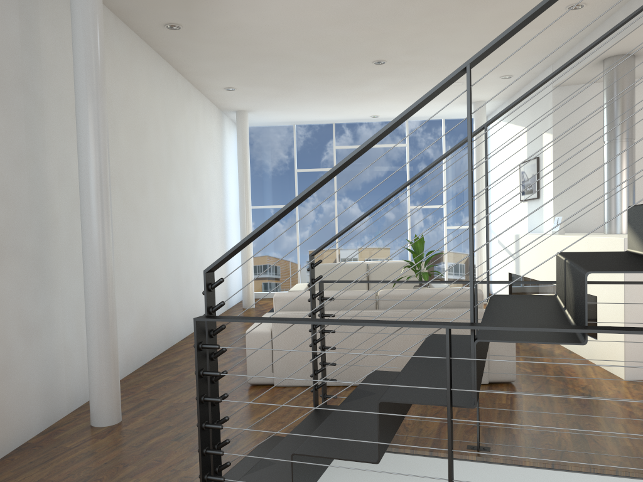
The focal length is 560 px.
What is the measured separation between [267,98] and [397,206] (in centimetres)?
251

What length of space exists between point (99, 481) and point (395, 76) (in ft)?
14.6

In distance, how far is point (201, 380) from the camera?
156 cm

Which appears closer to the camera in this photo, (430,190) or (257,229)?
(257,229)

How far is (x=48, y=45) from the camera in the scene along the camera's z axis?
285 centimetres

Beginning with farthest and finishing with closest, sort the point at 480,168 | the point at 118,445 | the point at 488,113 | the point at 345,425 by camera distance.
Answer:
the point at 488,113
the point at 480,168
the point at 118,445
the point at 345,425

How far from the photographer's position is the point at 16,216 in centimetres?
255

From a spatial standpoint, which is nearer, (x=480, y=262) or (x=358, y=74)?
(x=358, y=74)

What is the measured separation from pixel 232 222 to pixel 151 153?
2.92 meters

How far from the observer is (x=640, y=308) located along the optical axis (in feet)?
10.8

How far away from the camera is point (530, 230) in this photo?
5.88 meters

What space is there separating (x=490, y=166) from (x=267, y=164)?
3.04 m

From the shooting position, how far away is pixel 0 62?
96.9 inches

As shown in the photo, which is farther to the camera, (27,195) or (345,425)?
(27,195)

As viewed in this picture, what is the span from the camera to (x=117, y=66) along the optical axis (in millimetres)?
3703

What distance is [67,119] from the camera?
3.03m

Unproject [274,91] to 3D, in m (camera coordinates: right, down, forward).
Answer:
(-0.50, -1.72, 5.86)

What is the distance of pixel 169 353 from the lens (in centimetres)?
438

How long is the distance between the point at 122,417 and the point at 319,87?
3961mm

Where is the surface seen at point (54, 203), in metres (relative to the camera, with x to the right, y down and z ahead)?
(-1.38, -0.27, 2.88)

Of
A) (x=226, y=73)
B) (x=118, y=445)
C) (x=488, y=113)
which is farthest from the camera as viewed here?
(x=488, y=113)

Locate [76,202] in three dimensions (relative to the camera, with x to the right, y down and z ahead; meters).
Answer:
(-1.37, -0.30, 3.11)

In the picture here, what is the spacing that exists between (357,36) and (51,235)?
2.68m
